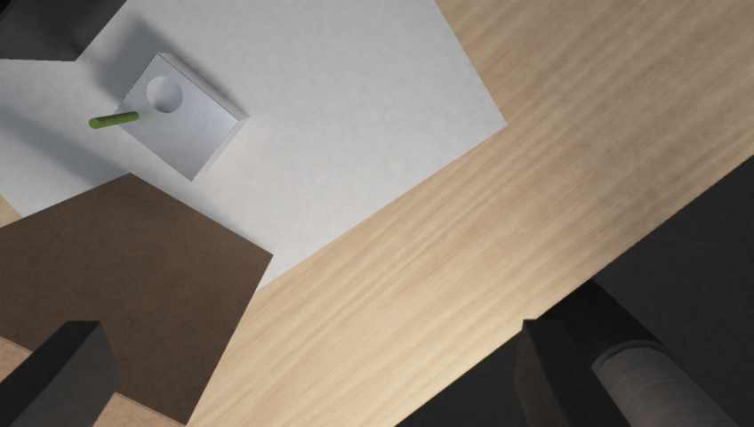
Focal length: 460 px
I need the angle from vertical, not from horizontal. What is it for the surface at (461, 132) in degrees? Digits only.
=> 90
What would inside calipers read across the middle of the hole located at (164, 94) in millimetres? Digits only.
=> 26
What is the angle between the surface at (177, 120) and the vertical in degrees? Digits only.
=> 90
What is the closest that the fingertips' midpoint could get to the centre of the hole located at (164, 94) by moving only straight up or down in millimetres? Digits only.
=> 143
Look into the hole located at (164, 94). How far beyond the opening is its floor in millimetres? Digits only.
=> 10
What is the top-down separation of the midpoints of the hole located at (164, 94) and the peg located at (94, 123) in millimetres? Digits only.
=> 28
